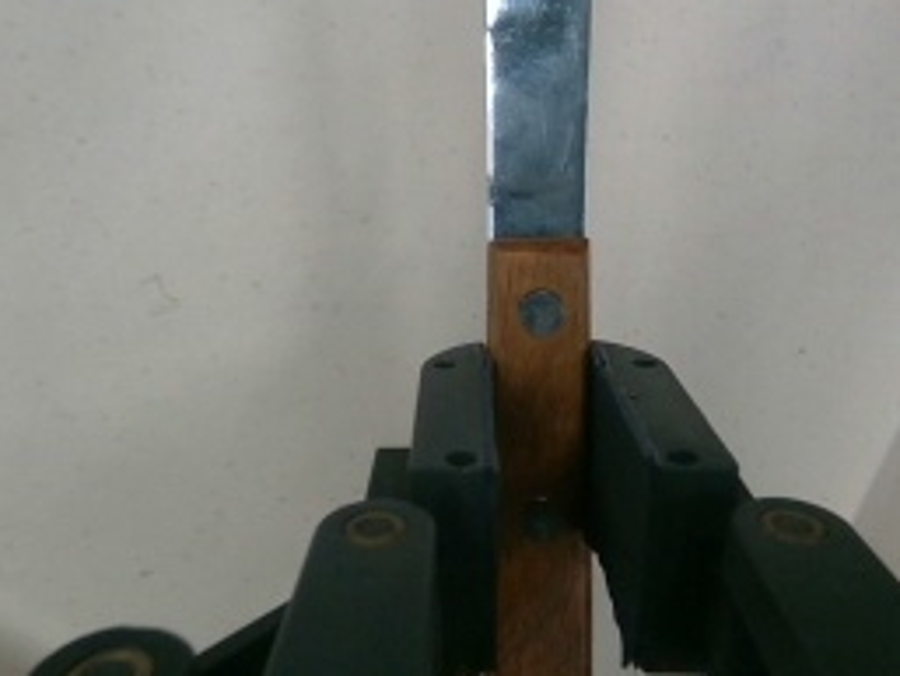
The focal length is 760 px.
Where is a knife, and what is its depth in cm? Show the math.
Location: (541, 197)
Edge pixels: (492, 353), (583, 353)
Size in pixels = 583 - 492 = 91 px
Actual size: about 1.1 cm
Distance from the camera = focal length * actual size / size in pixels = 760 * 1.1 / 91 = 9.2 cm
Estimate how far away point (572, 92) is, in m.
0.09
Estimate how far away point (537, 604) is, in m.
0.10
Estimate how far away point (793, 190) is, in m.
0.16
